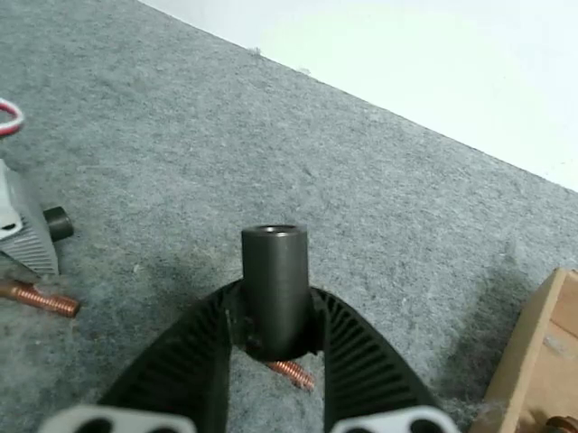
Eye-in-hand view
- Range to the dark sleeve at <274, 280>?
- 11.3 centimeters
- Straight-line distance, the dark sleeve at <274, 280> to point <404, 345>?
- 14.5 centimeters
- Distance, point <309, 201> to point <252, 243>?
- 18.7 centimeters
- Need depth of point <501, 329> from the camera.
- 25.6 centimeters
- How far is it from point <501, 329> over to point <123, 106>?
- 32.0 centimeters
